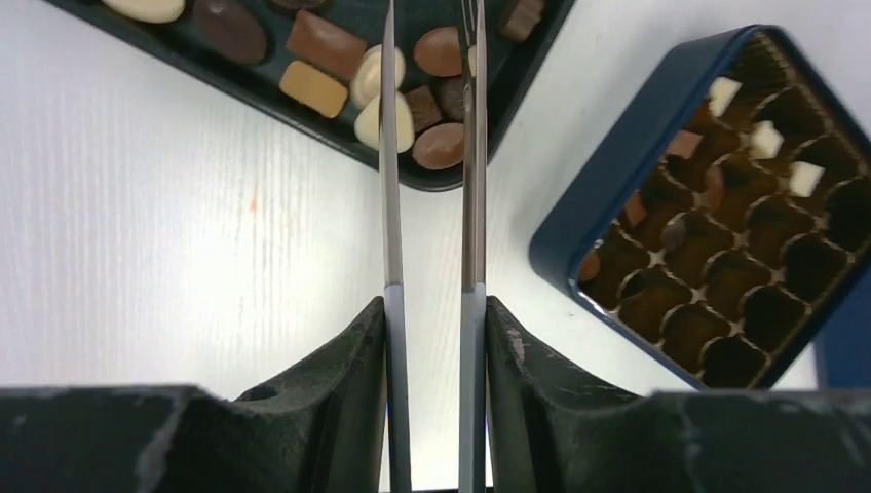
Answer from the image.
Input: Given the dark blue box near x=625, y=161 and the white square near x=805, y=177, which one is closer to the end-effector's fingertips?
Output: The dark blue box
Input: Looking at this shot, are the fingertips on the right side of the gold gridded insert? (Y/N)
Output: N
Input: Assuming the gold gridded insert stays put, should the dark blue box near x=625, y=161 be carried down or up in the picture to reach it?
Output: Down
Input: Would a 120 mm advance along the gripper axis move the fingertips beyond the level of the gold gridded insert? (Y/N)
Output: Y
